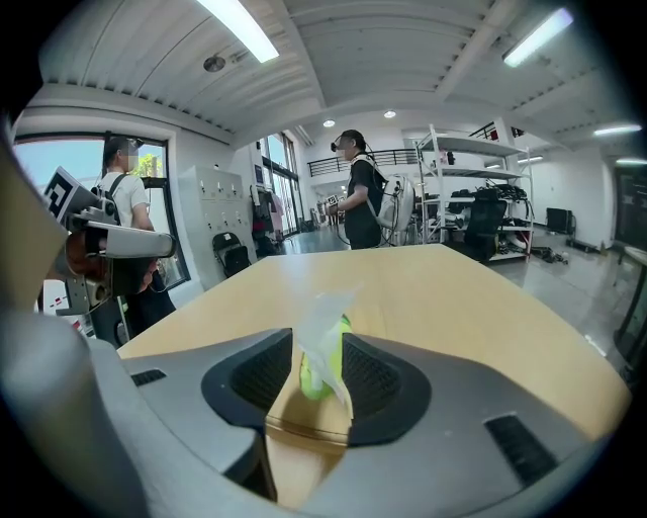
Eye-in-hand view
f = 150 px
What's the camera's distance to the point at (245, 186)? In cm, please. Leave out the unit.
278.6
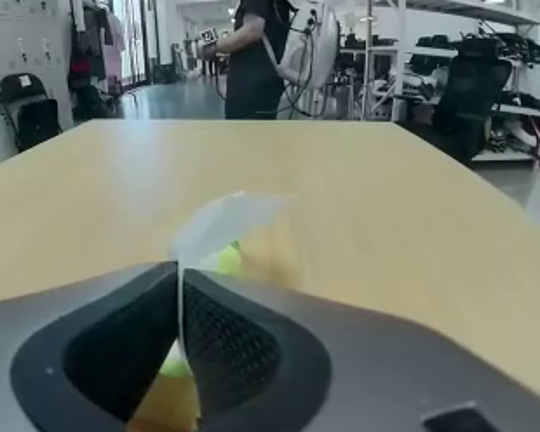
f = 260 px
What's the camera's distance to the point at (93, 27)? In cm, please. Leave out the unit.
194.6
